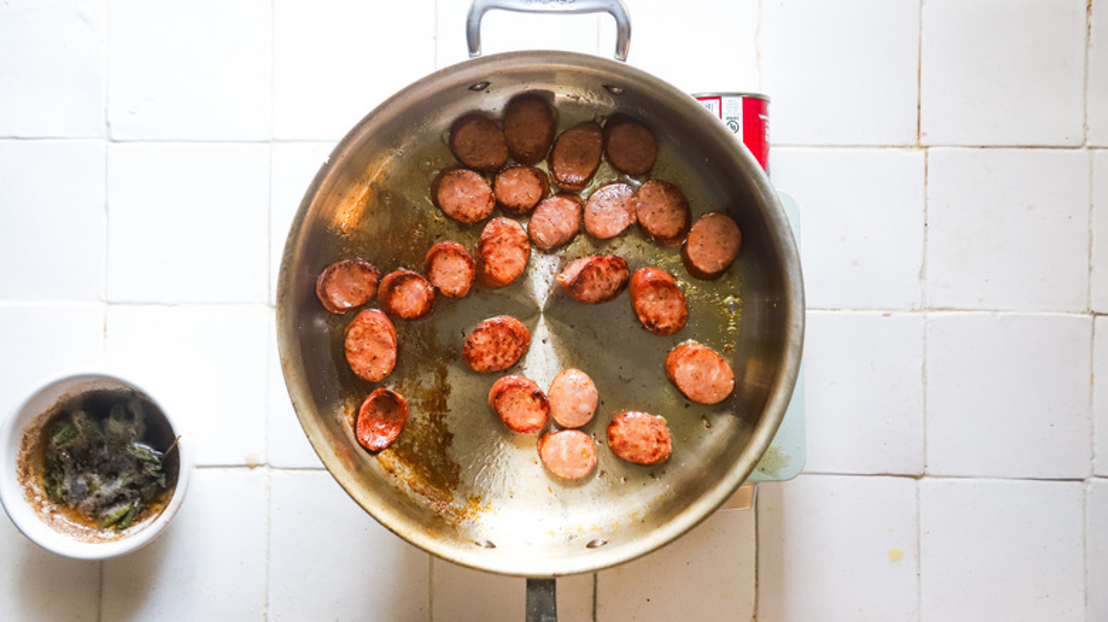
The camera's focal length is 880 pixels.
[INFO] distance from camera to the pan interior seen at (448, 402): 20 in
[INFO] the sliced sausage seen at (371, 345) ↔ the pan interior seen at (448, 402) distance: 2 in
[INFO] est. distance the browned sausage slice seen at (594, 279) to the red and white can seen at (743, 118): 5 in
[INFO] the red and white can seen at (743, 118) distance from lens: 20 in
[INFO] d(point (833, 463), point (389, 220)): 13 in
